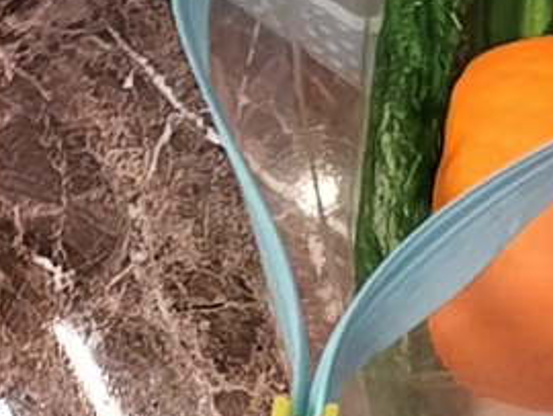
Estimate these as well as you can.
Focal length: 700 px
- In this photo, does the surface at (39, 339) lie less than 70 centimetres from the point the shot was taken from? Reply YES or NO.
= YES
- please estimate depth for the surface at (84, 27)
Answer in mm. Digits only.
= 421
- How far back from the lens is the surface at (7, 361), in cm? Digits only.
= 34.7
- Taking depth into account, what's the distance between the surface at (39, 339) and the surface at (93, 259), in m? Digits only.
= 0.051
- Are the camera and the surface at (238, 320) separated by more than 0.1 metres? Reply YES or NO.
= YES
